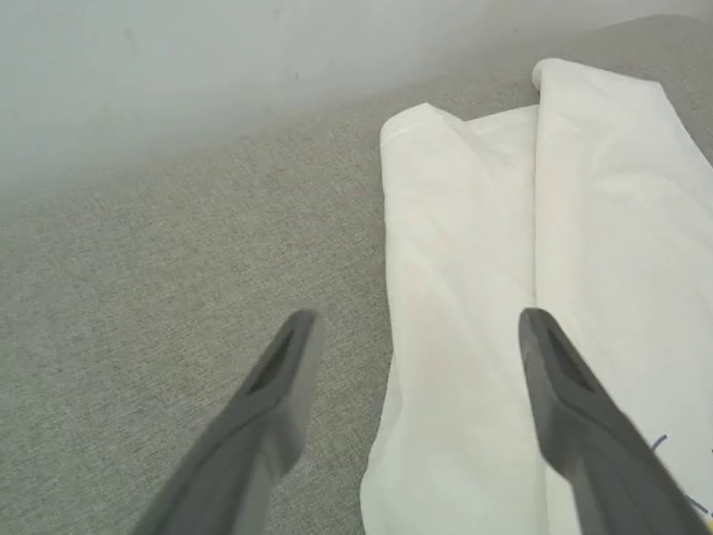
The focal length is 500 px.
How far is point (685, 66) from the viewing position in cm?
41.0

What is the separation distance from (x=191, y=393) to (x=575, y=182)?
0.747 ft

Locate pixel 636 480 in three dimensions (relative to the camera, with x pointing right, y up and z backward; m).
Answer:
(0.038, -0.029, -0.061)

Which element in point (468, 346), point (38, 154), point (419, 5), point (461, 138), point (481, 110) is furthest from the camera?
point (419, 5)

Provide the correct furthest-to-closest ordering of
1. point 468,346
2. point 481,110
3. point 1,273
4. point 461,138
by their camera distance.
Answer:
1. point 481,110
2. point 461,138
3. point 1,273
4. point 468,346

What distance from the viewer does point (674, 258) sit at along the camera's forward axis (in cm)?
25.1

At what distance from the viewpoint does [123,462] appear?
19.5cm

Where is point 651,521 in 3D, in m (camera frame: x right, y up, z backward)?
(0.036, -0.032, -0.056)

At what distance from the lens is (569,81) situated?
0.33m

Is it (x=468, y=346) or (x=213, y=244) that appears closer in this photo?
(x=468, y=346)

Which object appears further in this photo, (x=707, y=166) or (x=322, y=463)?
(x=707, y=166)

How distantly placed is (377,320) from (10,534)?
5.99 inches

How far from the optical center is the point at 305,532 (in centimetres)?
18.0

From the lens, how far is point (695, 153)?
310 mm

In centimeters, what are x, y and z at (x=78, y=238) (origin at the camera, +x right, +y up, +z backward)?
(-13.3, 1.4, -26.6)

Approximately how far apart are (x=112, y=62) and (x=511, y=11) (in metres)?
0.38

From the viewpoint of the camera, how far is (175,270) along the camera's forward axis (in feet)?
0.83

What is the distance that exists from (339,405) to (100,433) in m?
0.09

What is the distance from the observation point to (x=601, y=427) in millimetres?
70

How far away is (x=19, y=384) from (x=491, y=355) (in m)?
0.19

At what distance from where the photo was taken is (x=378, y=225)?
0.893 ft

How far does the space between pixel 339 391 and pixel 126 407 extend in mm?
82

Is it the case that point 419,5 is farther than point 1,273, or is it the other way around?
point 419,5
